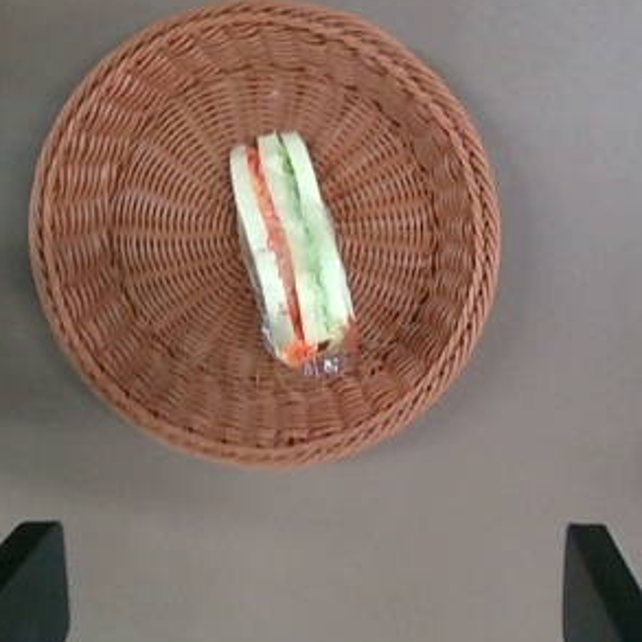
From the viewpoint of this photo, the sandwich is 493 mm away.
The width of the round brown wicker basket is 295 mm.
